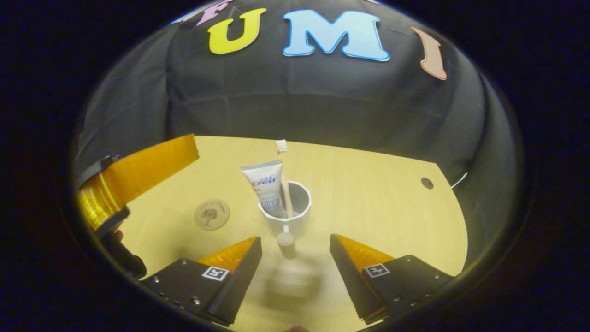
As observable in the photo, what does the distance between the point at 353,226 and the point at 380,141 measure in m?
0.370

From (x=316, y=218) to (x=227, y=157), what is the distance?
358mm

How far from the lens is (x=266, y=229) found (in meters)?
0.262

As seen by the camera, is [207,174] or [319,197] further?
[207,174]

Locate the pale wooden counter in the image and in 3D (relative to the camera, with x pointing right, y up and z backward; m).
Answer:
(378,193), at (0.206, -0.068, -0.325)

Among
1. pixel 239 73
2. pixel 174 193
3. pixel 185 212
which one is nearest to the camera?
pixel 185 212

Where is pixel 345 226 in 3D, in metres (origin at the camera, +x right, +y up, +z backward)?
(0.098, -0.127, -0.263)

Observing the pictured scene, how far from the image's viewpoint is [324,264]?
200mm

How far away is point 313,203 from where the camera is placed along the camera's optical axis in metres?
0.316

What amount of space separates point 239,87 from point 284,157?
392 millimetres

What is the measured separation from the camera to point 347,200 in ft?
1.040

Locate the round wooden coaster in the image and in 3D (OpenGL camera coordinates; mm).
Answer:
(211,214), at (-186, -111, -276)

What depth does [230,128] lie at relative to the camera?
25.09 inches

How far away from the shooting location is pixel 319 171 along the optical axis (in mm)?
401

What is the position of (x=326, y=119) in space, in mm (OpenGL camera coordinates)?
(107, 201, -482)

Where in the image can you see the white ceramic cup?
[286, 210]

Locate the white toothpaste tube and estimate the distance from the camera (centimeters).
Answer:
(266, 184), 16.5 centimeters

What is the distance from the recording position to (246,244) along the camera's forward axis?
12.0 centimetres

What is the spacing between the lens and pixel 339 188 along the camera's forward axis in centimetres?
34.9

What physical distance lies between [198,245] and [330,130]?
54.6cm

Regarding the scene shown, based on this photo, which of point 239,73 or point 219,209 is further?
point 239,73
